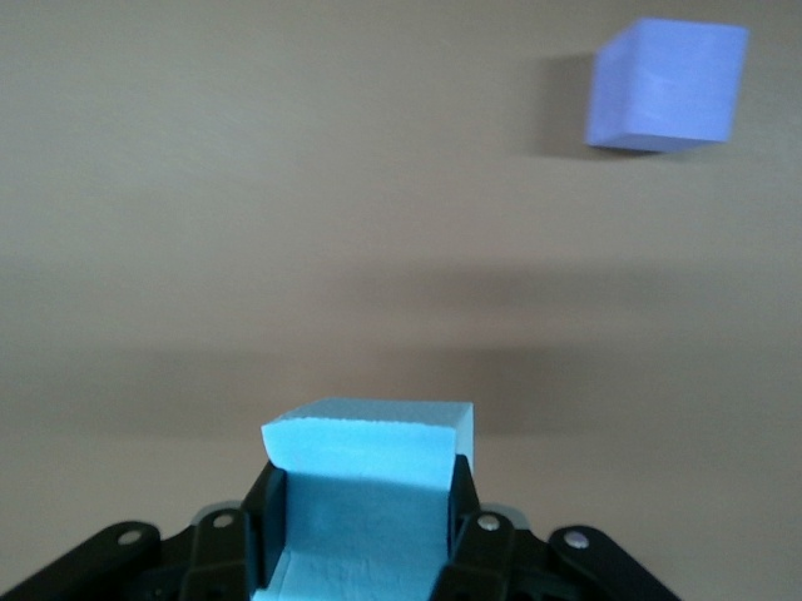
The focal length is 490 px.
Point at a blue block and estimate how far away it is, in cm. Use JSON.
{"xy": [667, 78], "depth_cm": 26.8}
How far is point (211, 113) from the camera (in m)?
0.32
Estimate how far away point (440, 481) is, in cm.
13.3
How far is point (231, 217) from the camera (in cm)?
33.3
